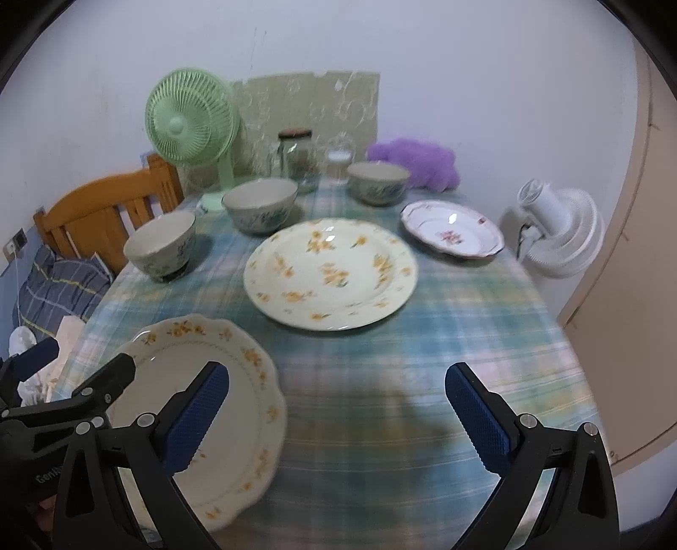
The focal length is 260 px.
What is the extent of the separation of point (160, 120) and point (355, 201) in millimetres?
432

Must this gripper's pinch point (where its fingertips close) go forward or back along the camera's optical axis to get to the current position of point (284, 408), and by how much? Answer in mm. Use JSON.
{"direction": "forward", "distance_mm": 48}

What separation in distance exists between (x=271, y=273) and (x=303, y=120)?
0.452 m

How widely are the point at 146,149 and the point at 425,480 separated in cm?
91.5

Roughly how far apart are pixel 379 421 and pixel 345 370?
6.0cm

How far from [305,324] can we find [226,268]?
19.0cm

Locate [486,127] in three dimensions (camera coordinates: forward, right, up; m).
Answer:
(0.517, 0.406, 0.438)

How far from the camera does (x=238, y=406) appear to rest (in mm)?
199

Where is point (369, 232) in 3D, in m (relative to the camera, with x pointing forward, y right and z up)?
(0.362, 0.047, 0.079)

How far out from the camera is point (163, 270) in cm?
30.5

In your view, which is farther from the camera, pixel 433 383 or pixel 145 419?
pixel 433 383

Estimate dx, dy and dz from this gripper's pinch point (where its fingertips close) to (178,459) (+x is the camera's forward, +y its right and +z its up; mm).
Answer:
(-72, -51, -17)

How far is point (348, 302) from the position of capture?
0.297 m

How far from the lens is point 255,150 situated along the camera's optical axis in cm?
58.3

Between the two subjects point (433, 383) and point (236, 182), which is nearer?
point (433, 383)

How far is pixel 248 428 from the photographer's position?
7.23 inches

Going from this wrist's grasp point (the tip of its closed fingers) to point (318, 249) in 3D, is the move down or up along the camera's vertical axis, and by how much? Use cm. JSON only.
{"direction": "up", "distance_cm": 9.2}

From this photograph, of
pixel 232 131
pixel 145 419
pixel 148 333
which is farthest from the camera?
pixel 232 131

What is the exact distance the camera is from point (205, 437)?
17.9 cm

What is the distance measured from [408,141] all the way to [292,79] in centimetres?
31.7

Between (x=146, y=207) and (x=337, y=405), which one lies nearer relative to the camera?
(x=337, y=405)

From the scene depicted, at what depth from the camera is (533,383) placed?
0.212m

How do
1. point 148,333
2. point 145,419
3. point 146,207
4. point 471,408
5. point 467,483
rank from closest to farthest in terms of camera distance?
1. point 145,419
2. point 471,408
3. point 467,483
4. point 148,333
5. point 146,207

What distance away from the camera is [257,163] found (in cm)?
60.7

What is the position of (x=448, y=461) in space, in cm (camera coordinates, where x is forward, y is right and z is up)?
(16.9, 9.4, -14.6)

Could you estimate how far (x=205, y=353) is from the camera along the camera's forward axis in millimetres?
234

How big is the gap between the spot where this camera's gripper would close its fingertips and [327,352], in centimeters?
13.2
